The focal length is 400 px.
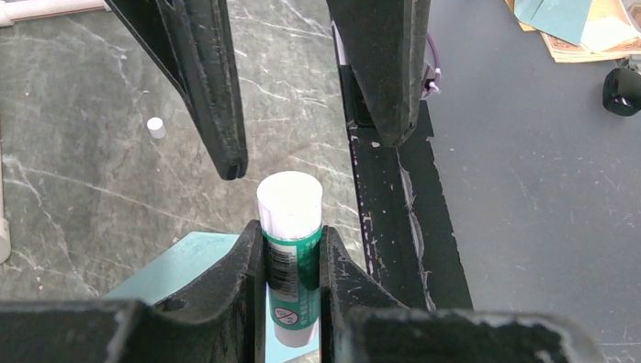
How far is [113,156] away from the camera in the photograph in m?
0.501

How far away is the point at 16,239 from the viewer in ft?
1.438

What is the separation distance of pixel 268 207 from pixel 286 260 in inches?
0.65

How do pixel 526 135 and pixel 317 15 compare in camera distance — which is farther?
pixel 317 15

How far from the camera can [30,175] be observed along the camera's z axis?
0.475 m

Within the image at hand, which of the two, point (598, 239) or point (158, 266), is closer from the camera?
point (158, 266)

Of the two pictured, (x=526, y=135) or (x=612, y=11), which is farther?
(x=612, y=11)

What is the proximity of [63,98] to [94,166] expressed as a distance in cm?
12.2

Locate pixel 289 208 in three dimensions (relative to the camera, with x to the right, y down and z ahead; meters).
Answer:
(-0.009, 0.008, 0.112)

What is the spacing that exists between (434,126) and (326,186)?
7.62 inches

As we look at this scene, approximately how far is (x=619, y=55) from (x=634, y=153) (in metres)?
0.206

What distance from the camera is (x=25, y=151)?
0.488 metres

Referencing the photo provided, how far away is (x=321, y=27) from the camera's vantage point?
65.6cm

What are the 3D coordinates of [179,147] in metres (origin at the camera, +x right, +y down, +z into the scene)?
(-0.186, -0.045, 0.519)

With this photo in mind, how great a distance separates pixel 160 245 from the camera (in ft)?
1.499

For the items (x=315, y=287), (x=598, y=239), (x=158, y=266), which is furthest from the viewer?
(x=598, y=239)

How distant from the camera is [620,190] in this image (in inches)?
22.69

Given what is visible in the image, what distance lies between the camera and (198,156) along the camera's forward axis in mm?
516

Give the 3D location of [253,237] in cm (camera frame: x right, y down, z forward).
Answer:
(-2.0, 1.6, 11.5)

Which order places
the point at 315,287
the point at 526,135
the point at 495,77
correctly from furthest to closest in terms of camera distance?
the point at 495,77
the point at 526,135
the point at 315,287

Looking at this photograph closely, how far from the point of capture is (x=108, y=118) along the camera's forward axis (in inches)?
20.71

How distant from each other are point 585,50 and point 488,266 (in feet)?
1.570

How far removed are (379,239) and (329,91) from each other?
23.8 centimetres
